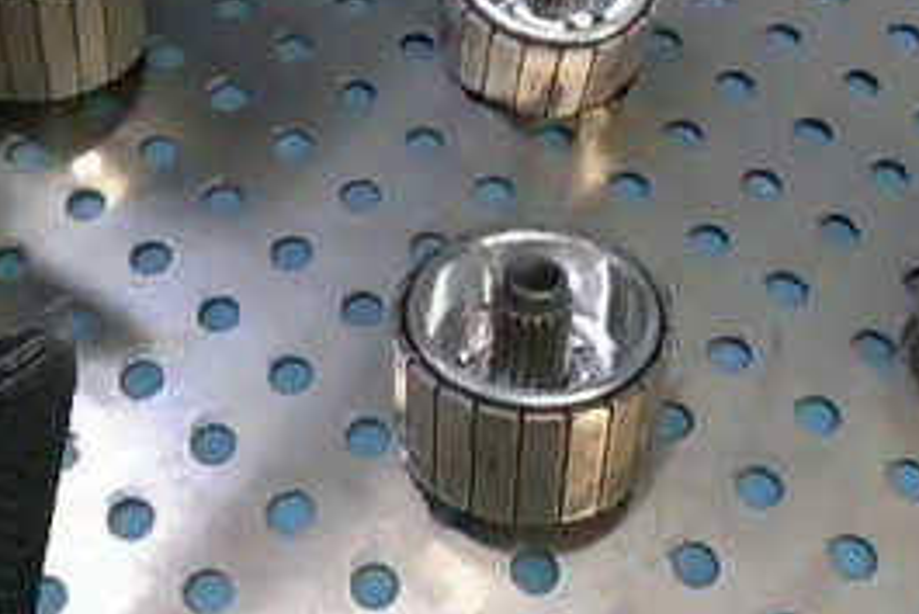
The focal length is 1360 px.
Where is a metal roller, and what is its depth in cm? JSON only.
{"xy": [525, 331], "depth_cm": 17.1}
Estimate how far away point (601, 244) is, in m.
0.181
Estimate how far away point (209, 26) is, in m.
0.240
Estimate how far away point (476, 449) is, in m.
0.169
